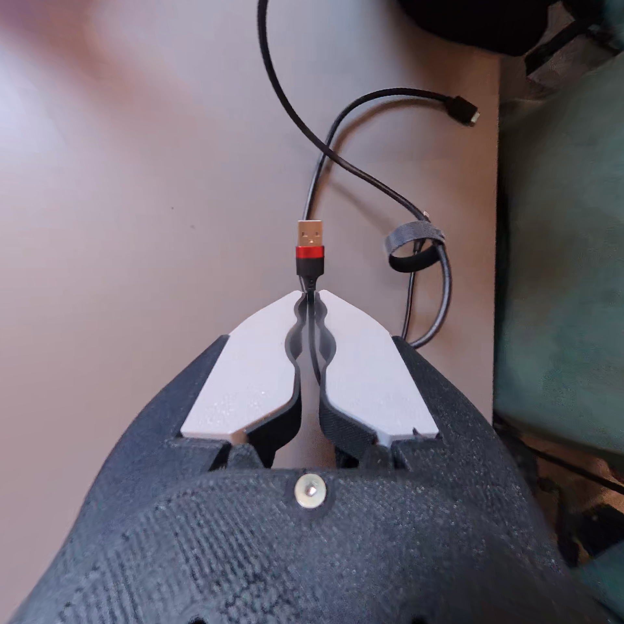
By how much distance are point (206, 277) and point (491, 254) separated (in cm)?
24.5

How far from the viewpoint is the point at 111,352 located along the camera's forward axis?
0.137 m

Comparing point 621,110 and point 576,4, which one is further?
point 576,4

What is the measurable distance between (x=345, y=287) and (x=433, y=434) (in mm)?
132

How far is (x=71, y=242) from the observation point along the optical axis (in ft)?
0.428

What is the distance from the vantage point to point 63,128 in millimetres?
129

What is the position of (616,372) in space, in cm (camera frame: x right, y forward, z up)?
(22.0, 18.9, -4.4)

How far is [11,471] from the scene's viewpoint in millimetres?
123

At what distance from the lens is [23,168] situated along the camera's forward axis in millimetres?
124

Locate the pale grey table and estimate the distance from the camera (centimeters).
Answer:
[135,203], 14.0 centimeters

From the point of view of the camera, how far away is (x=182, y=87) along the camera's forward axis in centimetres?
14.8

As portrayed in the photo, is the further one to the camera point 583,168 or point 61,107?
point 583,168

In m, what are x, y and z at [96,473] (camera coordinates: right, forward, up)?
(-0.111, 0.135, -0.083)

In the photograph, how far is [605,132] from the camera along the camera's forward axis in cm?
20.1

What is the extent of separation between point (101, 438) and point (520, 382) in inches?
12.27

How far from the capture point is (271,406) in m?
0.070

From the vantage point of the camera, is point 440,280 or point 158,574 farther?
point 440,280

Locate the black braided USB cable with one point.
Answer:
[354, 164]

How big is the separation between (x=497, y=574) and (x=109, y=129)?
21.3 centimetres

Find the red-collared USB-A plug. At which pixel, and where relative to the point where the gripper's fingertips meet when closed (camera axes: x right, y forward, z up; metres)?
(310, 248), offset (0.000, -0.021, 0.021)

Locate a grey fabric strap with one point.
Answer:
[413,249]
